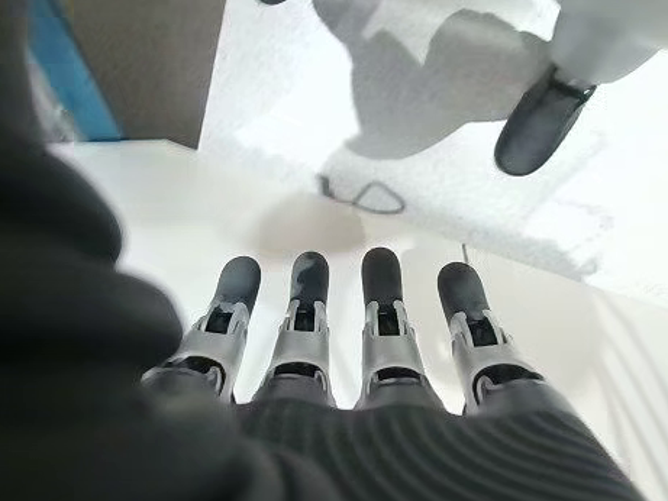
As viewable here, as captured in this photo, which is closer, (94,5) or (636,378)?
(636,378)

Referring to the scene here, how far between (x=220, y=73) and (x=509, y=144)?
1.259 feet

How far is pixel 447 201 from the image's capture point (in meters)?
0.579

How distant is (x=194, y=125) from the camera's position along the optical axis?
1.999ft

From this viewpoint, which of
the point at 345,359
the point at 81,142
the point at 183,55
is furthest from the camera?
the point at 183,55

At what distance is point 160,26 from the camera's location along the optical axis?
588mm

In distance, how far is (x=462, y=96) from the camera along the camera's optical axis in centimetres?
54.5

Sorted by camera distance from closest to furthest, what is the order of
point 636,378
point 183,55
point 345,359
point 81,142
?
1. point 345,359
2. point 636,378
3. point 81,142
4. point 183,55

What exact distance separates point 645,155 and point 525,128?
0.142m

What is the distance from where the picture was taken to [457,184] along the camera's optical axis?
57.2 cm

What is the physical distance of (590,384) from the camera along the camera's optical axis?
0.294 meters

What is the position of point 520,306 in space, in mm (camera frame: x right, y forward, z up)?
(167, 392, -50)

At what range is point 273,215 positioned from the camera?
1.396 ft

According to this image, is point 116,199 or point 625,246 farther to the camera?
point 625,246

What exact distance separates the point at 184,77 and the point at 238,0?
120 millimetres

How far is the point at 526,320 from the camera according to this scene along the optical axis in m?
0.365

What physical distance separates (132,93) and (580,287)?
0.634 metres

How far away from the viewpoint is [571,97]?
0.494 metres

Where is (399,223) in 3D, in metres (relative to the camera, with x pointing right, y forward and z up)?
(0.076, 0.508, 0.031)

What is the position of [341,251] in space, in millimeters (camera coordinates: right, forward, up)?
(6, 389, -1)

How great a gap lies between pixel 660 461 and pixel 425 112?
17.18 inches

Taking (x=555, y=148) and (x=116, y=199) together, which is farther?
(x=555, y=148)

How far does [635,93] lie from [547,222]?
0.166m
